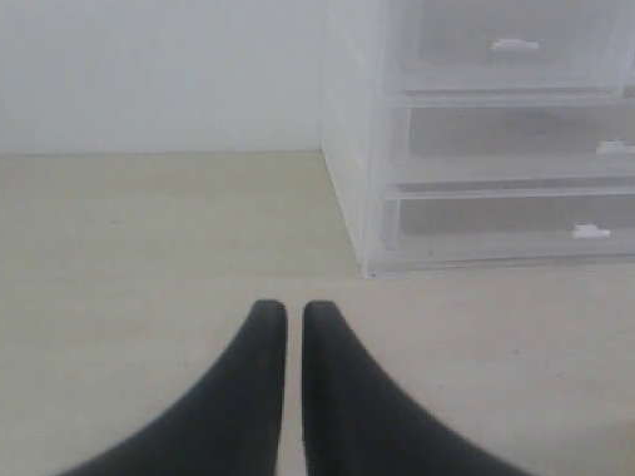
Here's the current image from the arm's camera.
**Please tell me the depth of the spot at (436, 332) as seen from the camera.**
43.4cm

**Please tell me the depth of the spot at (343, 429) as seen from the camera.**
7.3cm

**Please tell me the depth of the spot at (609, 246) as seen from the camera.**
51.2cm

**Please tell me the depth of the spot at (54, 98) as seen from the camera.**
61.7cm

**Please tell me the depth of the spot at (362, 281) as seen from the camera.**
48.1cm

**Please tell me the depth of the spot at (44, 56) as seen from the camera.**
59.4cm

